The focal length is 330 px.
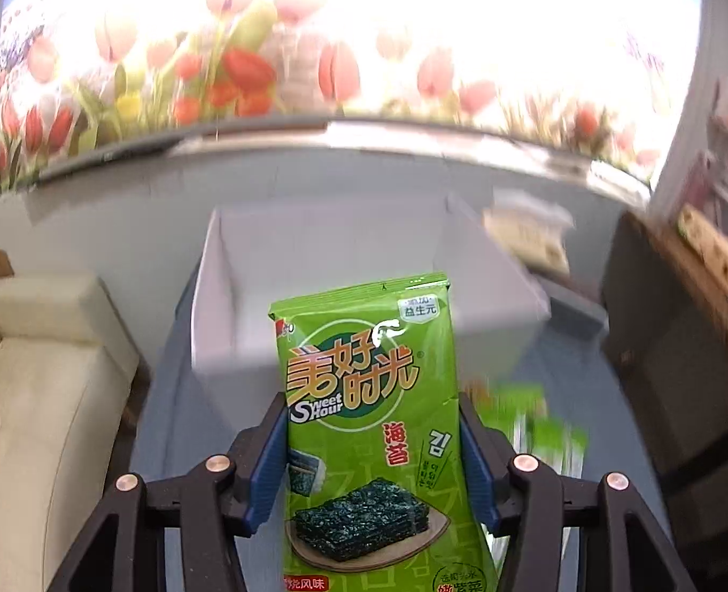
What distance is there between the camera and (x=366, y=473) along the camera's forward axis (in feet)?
0.308

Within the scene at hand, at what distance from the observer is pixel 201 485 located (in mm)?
65

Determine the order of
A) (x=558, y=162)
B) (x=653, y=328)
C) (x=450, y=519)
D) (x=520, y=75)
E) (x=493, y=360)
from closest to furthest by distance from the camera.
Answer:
(x=450, y=519), (x=493, y=360), (x=520, y=75), (x=558, y=162), (x=653, y=328)

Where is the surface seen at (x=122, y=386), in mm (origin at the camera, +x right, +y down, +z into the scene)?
(-666, 238, 699)

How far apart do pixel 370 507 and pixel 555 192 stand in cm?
65.4

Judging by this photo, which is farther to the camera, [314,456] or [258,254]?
[258,254]

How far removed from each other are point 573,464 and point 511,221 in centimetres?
31.6

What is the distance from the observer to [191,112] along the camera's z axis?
15.26 inches

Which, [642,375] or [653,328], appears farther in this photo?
[642,375]

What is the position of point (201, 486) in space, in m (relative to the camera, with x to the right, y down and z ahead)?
(-0.041, 0.046, 0.064)

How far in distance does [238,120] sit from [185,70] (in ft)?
0.403

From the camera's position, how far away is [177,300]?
0.681 meters

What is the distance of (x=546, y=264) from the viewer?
0.392m

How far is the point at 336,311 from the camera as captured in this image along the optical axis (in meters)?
0.113

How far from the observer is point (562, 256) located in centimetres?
40.3

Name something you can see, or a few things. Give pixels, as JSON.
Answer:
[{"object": "cream leather sofa", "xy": [31, 399]}]

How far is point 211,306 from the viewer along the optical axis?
262 mm

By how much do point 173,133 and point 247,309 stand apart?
307mm
